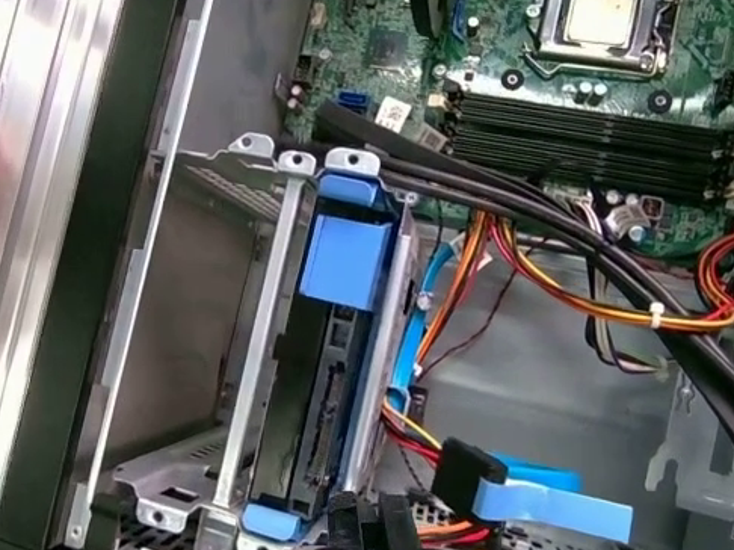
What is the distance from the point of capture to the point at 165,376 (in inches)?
10.21

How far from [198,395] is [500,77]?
0.766 feet

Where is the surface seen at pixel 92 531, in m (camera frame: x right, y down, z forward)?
(-0.084, 0.079, 0.177)

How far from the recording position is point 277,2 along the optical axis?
0.995ft

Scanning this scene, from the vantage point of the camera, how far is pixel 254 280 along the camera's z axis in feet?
1.149

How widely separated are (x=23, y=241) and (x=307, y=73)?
21.9 centimetres

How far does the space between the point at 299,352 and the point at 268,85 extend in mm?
179

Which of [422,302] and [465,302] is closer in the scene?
[422,302]

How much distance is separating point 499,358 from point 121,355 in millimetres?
211

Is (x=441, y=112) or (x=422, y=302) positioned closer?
(x=422, y=302)

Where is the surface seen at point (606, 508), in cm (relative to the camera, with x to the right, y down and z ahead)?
(5.2, 5.1, 13.1)

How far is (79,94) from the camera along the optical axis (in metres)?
0.388

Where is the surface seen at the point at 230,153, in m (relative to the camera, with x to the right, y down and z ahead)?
(-0.045, -0.040, 0.195)

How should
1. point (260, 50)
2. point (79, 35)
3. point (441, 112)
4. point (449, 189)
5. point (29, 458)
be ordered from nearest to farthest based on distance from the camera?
point (29, 458), point (449, 189), point (260, 50), point (441, 112), point (79, 35)

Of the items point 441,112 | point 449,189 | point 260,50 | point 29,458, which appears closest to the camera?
point 29,458

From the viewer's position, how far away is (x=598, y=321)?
264 mm

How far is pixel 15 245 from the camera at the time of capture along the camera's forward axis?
383 mm

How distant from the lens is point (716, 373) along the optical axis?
0.218 metres

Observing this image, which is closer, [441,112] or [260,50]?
[260,50]

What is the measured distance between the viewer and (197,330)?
291 millimetres

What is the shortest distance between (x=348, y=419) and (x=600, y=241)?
13.3cm

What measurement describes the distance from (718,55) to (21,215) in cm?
42.3

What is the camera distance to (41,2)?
39.8cm
